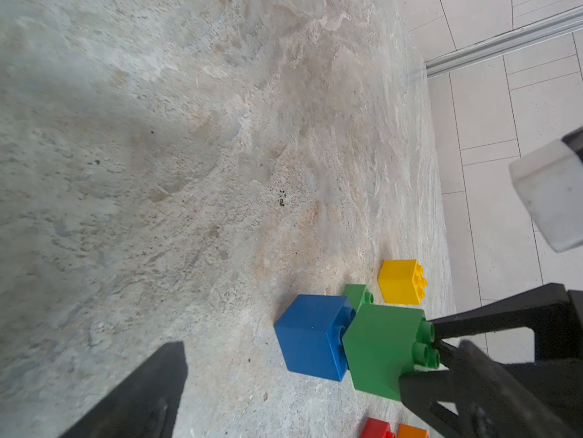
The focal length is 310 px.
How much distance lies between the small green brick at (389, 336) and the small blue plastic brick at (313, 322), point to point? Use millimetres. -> 42 mm.
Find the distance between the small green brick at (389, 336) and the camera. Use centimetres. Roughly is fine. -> 16 cm.
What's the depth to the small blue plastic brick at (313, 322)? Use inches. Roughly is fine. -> 7 in.
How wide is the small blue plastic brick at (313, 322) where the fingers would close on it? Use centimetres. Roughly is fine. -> 4 cm.
